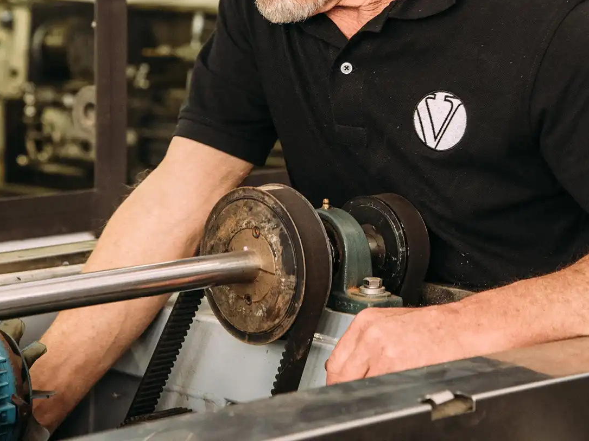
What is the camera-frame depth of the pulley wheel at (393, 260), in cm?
151.7
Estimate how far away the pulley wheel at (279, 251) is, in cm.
142.0
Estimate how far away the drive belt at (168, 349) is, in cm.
157.8
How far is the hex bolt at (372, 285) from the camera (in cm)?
146.3
